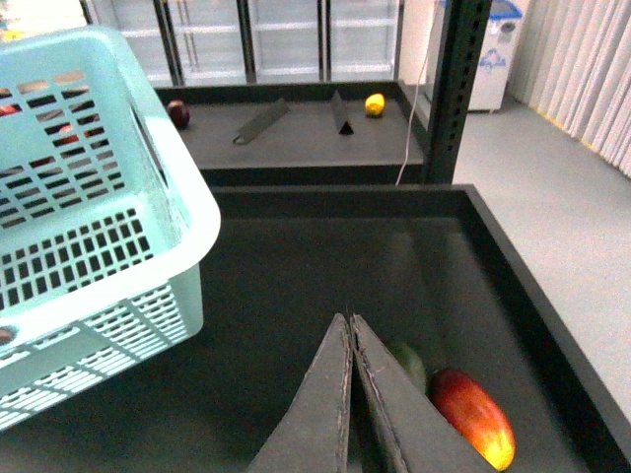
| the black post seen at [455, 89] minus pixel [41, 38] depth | 0.384 m |
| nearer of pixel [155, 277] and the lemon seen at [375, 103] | pixel [155, 277] |
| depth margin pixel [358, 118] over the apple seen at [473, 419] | 0.931 m |
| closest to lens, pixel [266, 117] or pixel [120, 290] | pixel [120, 290] |
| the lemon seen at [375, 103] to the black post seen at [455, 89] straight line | 0.666 m |
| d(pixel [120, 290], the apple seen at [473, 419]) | 0.401 m |
